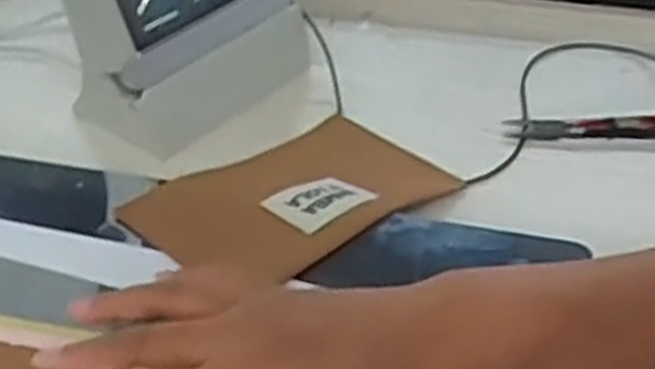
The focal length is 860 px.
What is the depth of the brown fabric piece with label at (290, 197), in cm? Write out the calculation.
Endpoints: (118, 219), (463, 184)
True size ≈ 19.9 cm
Size in pixels = sqrt((463 - 118)^2 + (219 - 184)^2) = 347 px
Distance from the camera = focal length * true size / size in pixels = 860 * 19.9 / 347 = 49.3 cm
